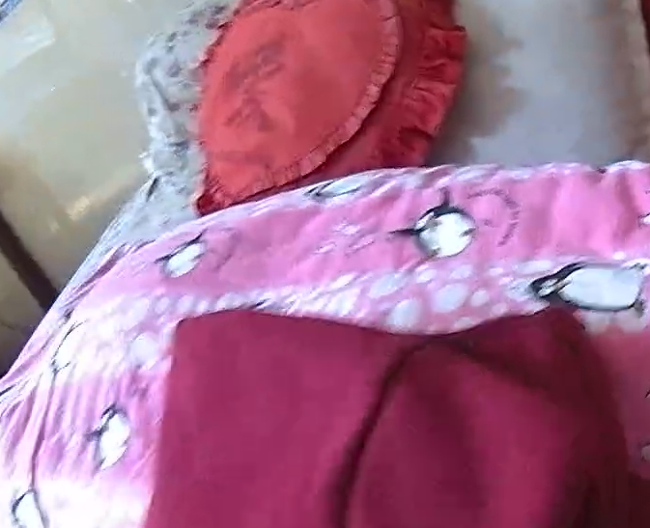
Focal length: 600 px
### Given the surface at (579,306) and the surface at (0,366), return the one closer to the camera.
The surface at (579,306)

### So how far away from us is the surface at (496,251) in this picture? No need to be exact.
About 301 millimetres

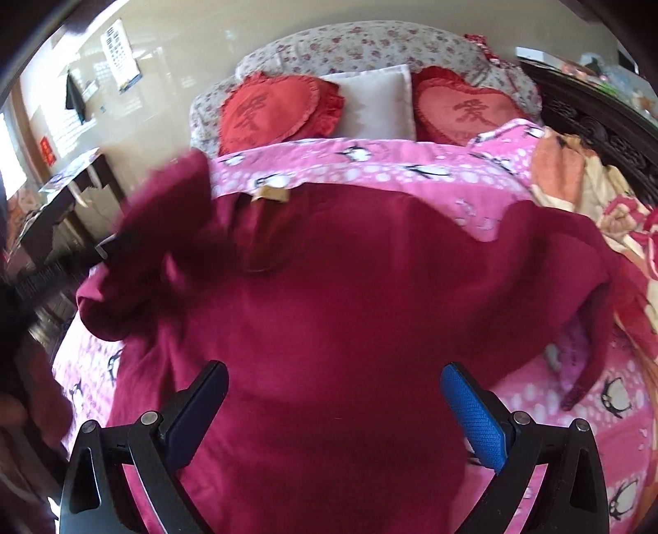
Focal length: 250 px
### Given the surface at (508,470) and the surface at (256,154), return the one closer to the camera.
The surface at (508,470)

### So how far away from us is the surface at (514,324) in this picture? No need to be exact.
About 154 millimetres

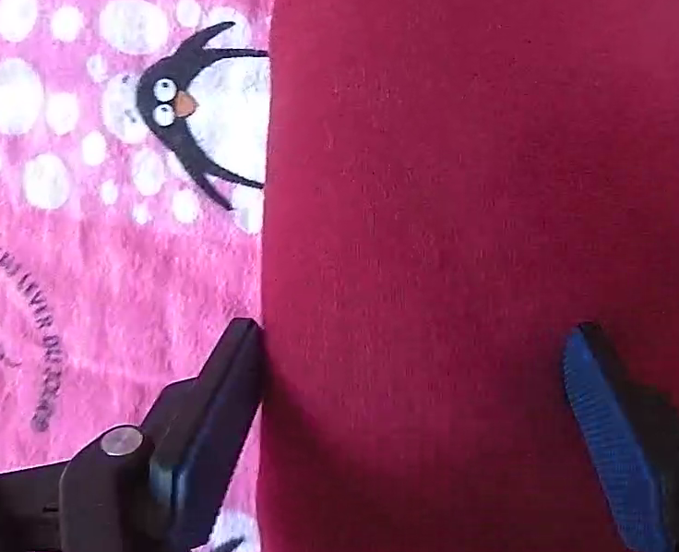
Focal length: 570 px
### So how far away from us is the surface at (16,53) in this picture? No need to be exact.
About 130 millimetres

